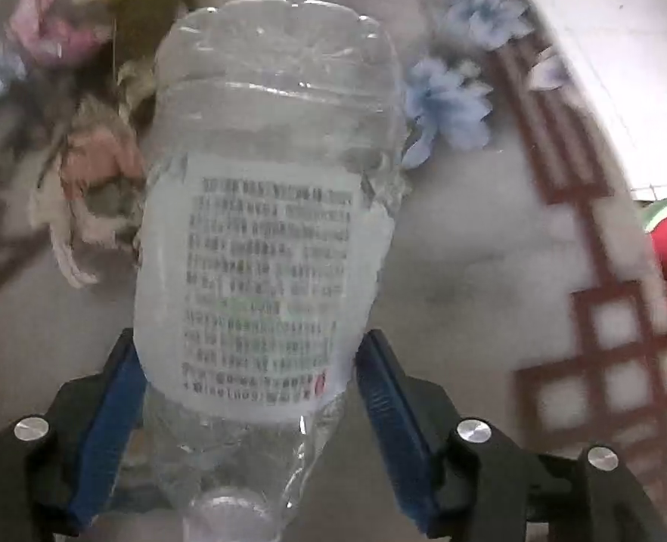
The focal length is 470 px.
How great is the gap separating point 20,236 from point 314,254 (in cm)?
22.1

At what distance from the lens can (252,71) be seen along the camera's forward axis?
0.275 feet

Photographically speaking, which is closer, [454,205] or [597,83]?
[454,205]

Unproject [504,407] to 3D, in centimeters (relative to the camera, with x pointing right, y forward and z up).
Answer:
(7.1, 17.5, -5.6)

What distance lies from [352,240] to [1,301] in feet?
0.72

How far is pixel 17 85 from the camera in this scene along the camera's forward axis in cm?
27.5

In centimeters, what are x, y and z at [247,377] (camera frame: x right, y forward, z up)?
(-1.6, 8.8, -2.1)

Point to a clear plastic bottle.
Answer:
(265,239)

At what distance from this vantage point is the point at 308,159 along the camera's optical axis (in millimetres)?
86

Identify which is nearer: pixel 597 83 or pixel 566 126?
pixel 566 126

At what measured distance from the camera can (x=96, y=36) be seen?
0.25 metres

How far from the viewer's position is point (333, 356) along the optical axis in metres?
0.10

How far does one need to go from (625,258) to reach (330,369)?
0.565 feet

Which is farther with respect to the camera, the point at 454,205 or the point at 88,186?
the point at 454,205

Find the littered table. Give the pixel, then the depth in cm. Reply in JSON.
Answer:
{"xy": [462, 246], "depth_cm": 20.2}

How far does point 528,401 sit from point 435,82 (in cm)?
16.8

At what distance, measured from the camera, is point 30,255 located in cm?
21.8

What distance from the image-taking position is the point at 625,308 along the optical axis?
0.600ft

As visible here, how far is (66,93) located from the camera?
263 mm
